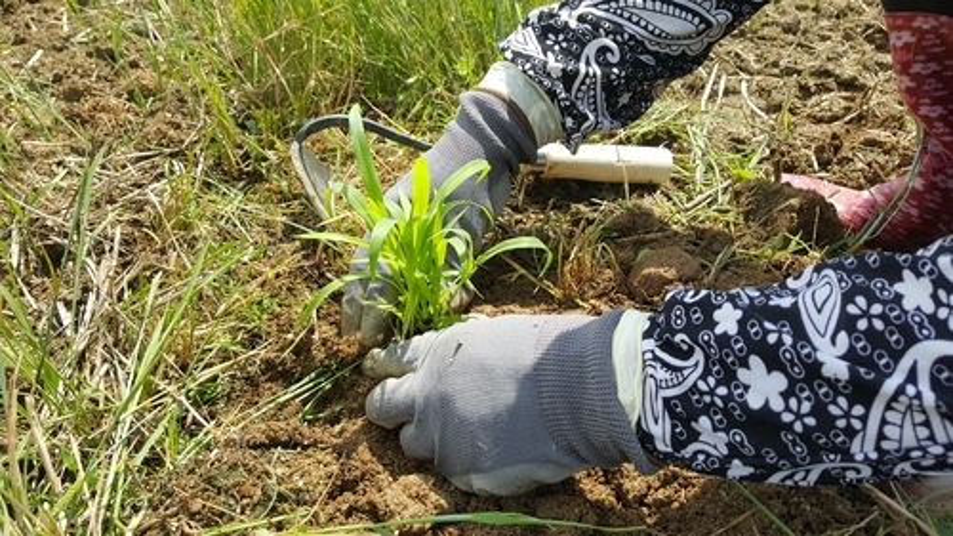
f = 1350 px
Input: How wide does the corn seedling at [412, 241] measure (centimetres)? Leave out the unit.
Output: 16
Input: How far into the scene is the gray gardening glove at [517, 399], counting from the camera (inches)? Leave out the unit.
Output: 34
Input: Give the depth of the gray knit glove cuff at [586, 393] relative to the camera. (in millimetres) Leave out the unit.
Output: 835
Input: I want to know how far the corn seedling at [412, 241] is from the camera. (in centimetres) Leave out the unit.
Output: 90
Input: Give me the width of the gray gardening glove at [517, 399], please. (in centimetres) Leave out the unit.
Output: 11
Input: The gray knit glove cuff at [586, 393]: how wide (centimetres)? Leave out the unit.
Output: 10
